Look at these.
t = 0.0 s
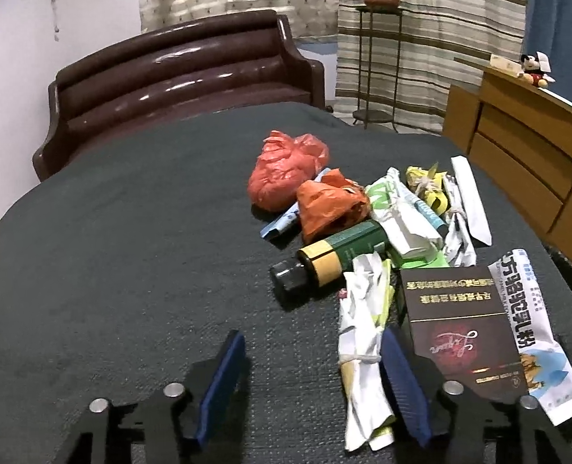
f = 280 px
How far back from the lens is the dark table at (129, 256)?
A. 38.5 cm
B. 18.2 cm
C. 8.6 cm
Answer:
B
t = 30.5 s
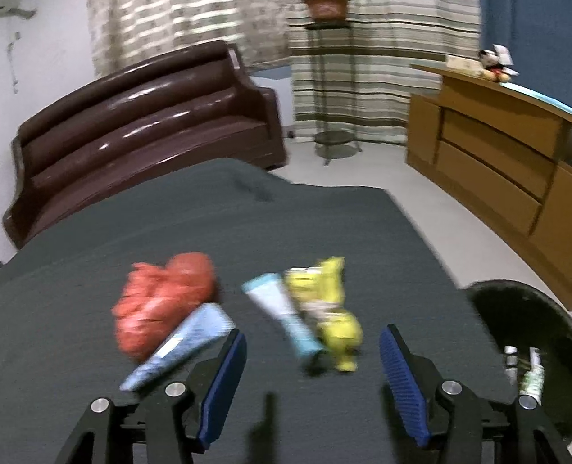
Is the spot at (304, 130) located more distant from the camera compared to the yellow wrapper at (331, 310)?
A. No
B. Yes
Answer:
B
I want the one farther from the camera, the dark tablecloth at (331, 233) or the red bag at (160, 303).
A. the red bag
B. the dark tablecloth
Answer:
B
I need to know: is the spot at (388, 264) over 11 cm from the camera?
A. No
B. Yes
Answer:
B
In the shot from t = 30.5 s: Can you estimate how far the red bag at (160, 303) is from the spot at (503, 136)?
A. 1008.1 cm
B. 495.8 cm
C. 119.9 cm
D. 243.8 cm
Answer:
C
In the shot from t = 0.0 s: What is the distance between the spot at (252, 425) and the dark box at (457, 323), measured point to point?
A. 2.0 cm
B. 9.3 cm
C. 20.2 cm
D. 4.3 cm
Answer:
B
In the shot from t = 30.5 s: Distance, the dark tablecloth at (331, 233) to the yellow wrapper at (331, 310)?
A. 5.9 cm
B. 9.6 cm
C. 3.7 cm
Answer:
B
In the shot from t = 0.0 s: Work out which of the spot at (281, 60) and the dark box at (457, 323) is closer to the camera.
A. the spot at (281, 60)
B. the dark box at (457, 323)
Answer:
B
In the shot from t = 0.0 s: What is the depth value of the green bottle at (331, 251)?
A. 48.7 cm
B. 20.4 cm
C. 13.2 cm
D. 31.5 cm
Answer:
C
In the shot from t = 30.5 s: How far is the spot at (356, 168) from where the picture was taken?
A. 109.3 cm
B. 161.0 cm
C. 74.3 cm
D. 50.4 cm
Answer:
B
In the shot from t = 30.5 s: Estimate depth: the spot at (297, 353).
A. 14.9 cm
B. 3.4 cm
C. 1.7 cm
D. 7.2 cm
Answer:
A
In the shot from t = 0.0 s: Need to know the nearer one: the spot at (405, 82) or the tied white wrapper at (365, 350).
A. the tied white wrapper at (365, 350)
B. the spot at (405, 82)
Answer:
A
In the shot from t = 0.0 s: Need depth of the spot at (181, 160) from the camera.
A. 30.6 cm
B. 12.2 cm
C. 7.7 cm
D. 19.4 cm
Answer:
A
